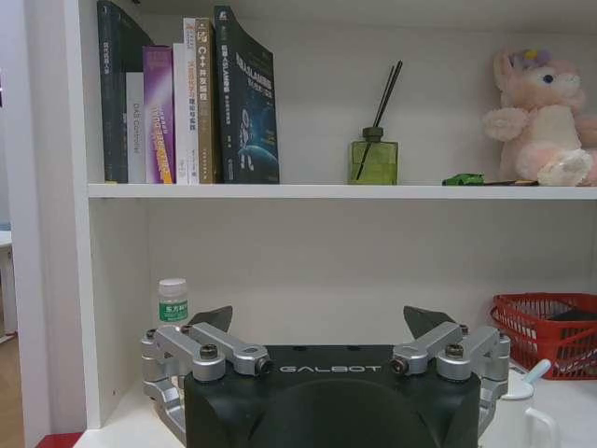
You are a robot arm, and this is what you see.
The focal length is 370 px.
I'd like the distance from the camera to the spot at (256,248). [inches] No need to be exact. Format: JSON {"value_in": 30}
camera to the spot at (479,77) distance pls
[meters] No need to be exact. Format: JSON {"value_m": 0.76}
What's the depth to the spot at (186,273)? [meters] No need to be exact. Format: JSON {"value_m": 0.72}
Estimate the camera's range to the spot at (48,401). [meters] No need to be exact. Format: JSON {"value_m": 0.75}
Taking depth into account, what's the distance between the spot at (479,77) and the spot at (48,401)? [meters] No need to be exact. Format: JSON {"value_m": 1.11}
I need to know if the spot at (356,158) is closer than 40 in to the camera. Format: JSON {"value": true}
